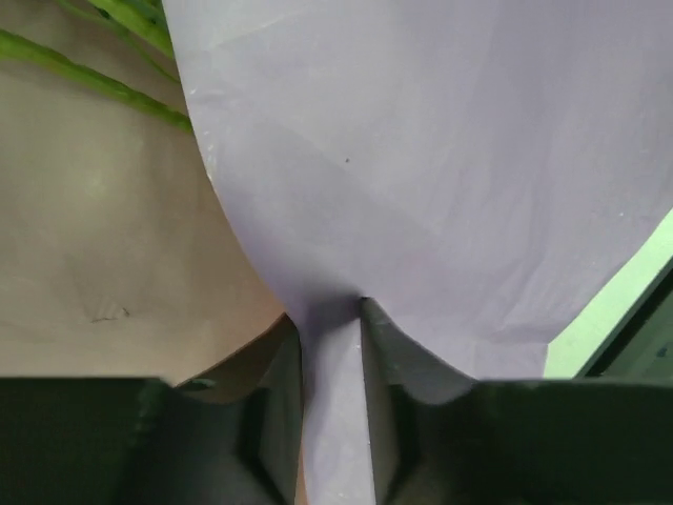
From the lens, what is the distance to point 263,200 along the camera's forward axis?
0.424 feet

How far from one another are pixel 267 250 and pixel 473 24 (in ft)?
0.345

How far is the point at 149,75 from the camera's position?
0.112 meters

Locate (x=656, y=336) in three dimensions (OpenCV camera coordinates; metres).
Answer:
(0.285, 0.069, 0.365)

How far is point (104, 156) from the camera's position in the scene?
0.115 meters

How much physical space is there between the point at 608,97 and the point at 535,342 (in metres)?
0.153

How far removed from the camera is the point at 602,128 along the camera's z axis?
0.680 feet

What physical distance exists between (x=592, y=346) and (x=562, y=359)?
0.122 feet

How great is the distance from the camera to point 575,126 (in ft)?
0.649

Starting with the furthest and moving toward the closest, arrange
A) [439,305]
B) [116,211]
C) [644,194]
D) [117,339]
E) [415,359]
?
[644,194] > [439,305] > [117,339] > [116,211] > [415,359]

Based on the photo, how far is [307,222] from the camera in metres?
0.142

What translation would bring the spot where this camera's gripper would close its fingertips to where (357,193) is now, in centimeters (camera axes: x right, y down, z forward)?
(0.8, -4.1, 0.1)

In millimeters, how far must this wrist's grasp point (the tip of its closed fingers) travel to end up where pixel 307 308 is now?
10

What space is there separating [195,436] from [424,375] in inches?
1.88

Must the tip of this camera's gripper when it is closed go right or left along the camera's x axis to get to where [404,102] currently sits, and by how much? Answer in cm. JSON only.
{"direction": "right", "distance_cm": 2.4}

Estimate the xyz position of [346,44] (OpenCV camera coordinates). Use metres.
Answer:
(0.002, -0.063, 0.121)

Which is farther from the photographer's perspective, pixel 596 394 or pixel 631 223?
pixel 631 223

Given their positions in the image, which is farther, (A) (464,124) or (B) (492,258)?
(B) (492,258)

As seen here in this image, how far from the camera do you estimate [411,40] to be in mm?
132

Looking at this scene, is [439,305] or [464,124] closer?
[464,124]

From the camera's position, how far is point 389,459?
73 mm

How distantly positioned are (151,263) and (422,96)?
0.360ft

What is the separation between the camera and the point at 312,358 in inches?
6.35

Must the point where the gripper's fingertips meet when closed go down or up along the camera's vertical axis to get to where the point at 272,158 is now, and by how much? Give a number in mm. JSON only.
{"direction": "up", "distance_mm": 48}

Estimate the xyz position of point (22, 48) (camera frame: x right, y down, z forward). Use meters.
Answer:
(-0.075, -0.050, 0.097)

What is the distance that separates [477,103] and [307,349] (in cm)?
11.6

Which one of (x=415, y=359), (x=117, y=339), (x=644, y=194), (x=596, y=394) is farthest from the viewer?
(x=644, y=194)
